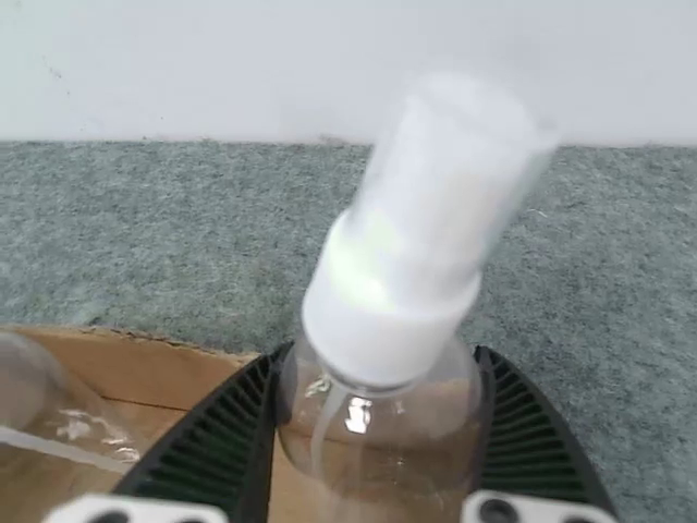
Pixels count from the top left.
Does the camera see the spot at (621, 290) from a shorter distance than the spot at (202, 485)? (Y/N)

N.

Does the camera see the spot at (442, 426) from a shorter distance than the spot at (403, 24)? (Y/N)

Y.

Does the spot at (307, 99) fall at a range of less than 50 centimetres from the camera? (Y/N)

Y.

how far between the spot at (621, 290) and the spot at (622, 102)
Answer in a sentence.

My estimate is 10.4 centimetres.

